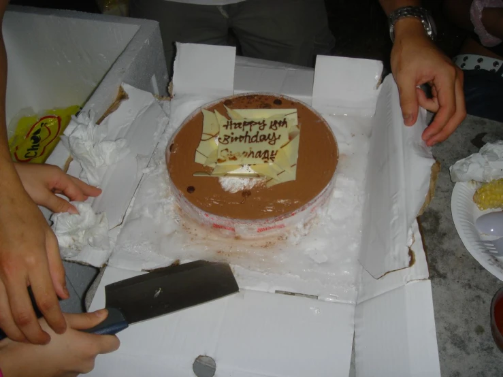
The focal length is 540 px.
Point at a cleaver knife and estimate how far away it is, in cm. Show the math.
Pixel: (164, 293)
Opposite edges: (84, 330), (232, 273)
Size in the image = √((232 - 84)² + (330 - 273)²) = 159 px
Physical size ≈ 19.4 cm
Distance = focal length × physical size / size in the image = 540 × 19.4 / 159 = 65.9 cm
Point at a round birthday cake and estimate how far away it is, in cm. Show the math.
Pixel: (252, 164)
Opposite edges: (169, 172), (337, 154)
Size in the image = √((337 - 169)² + (172 - 154)²) = 169 px
Physical size ≈ 22.5 cm
Distance = focal length × physical size / size in the image = 540 × 22.5 / 169 = 71.9 cm
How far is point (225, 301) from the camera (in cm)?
67.2
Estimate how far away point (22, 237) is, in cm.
56.3
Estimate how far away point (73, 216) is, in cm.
68.3
